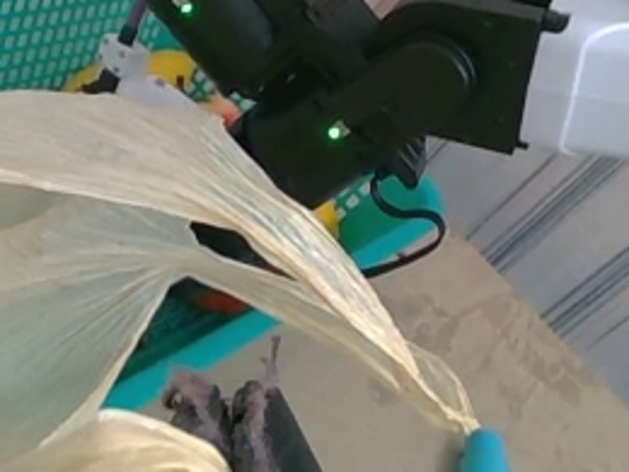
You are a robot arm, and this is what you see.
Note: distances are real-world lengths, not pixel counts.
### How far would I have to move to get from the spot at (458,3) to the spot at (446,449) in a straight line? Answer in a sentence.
The spot at (458,3) and the spot at (446,449) are 37.5 cm apart.

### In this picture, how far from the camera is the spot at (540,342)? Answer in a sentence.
The spot at (540,342) sits 79.5 cm from the camera.

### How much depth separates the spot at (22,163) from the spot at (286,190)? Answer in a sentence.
The extra depth of the spot at (286,190) over the spot at (22,163) is 17.1 cm.

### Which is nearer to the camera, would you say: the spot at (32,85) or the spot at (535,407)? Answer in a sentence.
Of the spot at (32,85) and the spot at (535,407), nearest the camera position is the spot at (32,85).

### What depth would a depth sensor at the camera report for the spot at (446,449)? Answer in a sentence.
By my estimate, the spot at (446,449) is 65.9 cm from the camera.

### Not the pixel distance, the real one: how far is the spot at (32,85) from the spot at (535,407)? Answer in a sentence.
The spot at (32,85) and the spot at (535,407) sit about 43.4 cm from each other.

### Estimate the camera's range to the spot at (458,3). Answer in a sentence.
The depth of the spot at (458,3) is 36.3 cm.

